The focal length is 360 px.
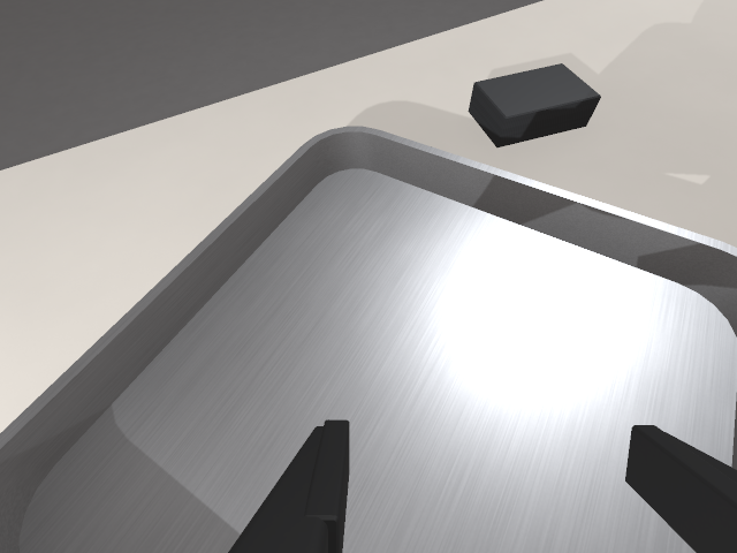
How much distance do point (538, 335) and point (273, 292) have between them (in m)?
0.122

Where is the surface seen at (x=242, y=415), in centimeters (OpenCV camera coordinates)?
(-5.0, 5.5, 14.5)

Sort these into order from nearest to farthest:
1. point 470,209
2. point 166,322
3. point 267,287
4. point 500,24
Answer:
point 166,322 → point 267,287 → point 470,209 → point 500,24

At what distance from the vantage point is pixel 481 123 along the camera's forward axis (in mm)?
239

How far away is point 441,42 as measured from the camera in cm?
30.9

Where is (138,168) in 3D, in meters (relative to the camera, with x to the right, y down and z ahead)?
(-0.149, -0.070, 0.235)

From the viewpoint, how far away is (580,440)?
0.134 metres

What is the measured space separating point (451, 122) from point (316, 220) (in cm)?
12.2

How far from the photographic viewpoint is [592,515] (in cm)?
12.2

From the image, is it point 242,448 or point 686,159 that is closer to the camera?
point 242,448

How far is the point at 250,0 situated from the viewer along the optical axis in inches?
79.54

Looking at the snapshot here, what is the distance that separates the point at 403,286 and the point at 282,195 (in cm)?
8.0

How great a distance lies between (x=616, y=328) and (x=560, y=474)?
0.068m

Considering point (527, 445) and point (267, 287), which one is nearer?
point (527, 445)

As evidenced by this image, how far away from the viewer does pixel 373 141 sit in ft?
0.660

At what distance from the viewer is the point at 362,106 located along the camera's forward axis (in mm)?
262

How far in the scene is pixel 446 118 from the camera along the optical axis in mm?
250
